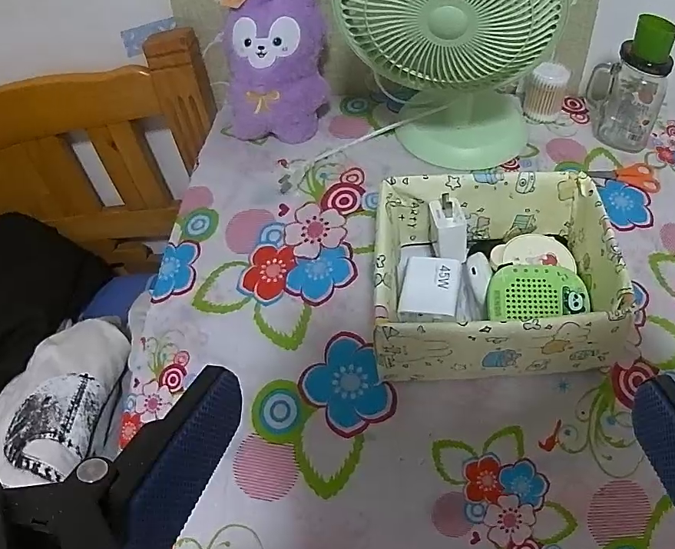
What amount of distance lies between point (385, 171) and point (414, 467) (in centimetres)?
34.3

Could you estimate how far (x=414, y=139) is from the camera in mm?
567

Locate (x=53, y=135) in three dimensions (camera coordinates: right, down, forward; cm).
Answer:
(-51.2, -22.2, 69.5)

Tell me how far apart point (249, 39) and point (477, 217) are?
0.351 m

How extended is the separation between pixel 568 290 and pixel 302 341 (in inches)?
9.58

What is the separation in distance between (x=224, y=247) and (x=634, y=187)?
497mm

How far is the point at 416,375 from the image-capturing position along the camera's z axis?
0.379 m

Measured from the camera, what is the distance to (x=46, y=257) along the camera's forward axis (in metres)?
0.817

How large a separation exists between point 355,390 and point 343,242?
0.544 ft

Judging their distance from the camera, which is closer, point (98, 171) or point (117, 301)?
point (98, 171)

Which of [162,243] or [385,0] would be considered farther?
[162,243]

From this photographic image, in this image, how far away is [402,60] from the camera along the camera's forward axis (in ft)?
1.346

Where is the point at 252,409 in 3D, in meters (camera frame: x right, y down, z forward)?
(-0.078, 0.118, 0.401)

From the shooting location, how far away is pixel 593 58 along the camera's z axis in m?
0.570

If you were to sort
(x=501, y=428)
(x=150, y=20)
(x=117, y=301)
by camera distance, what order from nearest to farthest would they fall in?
(x=501, y=428)
(x=150, y=20)
(x=117, y=301)

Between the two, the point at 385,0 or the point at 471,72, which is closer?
the point at 385,0

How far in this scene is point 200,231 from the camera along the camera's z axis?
53.4 cm

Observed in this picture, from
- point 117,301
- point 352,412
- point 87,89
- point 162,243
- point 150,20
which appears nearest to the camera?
point 352,412

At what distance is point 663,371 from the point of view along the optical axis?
0.355m

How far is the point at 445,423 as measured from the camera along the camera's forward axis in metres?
0.372

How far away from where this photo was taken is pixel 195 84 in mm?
602

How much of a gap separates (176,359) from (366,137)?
1.178 feet

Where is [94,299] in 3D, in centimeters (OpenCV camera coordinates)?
(-49.3, 5.8, 86.2)
